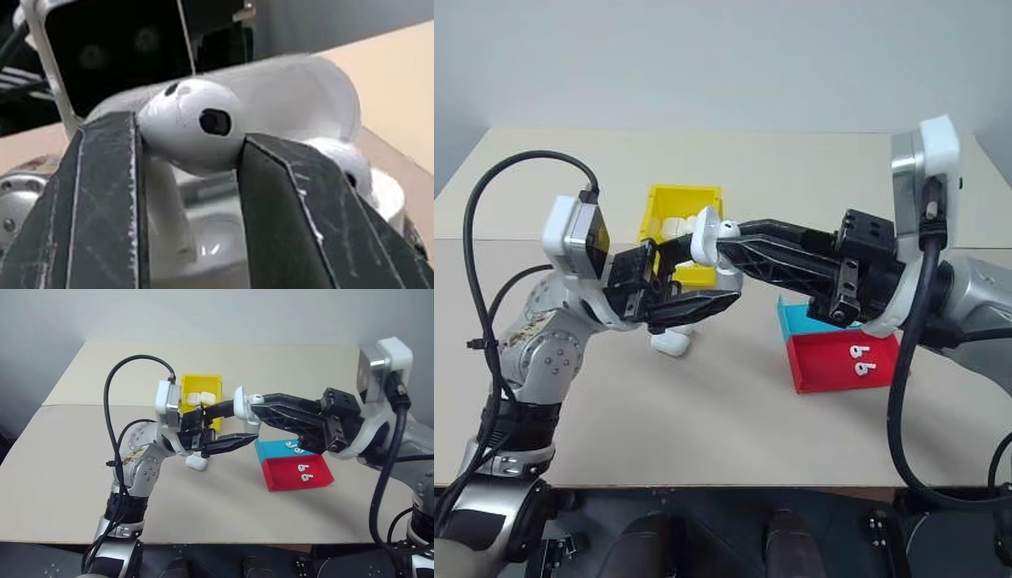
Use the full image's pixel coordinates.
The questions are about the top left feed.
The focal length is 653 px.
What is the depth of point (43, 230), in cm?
6.8
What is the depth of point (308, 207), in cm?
7.1
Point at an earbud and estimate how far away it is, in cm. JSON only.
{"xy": [188, 122], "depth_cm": 9.6}
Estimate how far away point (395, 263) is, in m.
0.066
